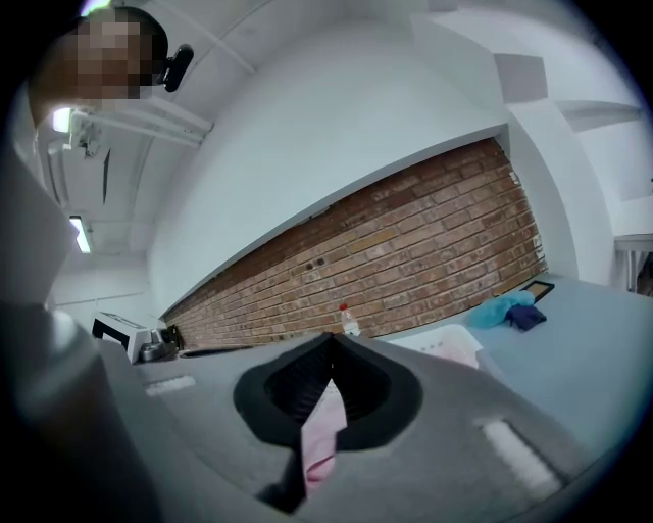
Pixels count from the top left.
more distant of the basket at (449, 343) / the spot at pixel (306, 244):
the spot at pixel (306, 244)
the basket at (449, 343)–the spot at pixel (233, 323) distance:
143cm
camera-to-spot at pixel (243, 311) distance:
105cm
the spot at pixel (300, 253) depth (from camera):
82cm
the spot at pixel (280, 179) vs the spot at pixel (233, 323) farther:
the spot at pixel (233, 323)
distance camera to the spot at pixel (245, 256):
100cm
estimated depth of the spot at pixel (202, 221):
101cm
